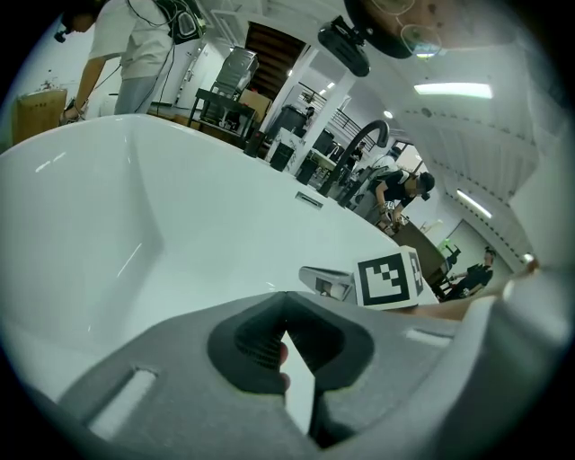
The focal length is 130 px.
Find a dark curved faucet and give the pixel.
(361, 136)
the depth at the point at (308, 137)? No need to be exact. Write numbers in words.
two thousand three hundred fifty-two millimetres
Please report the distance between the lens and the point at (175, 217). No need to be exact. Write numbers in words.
four hundred fourteen millimetres
